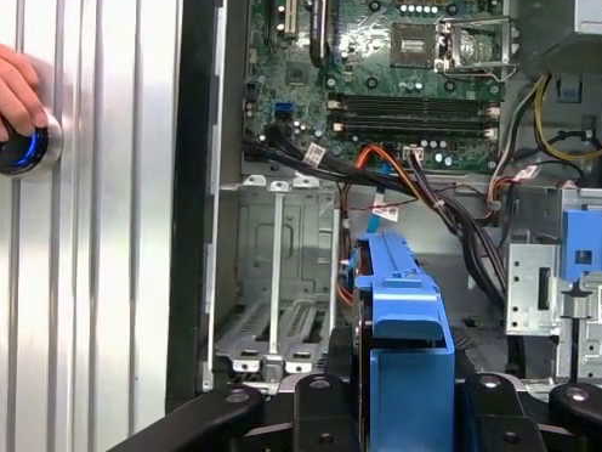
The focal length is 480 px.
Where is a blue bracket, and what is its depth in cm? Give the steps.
Position in the image: (412, 357)
Edge pixels: (376, 345), (452, 338)
Apparent size = √((452 − 376)² + (345 − 338)²) = 76 px
Actual size ≈ 2.0 cm
Distance from the camera = focal length × actual size / apparent size = 480 × 2.0 / 76 = 12.6 cm
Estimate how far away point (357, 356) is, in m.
0.134
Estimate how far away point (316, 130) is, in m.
0.454
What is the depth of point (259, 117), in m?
0.455
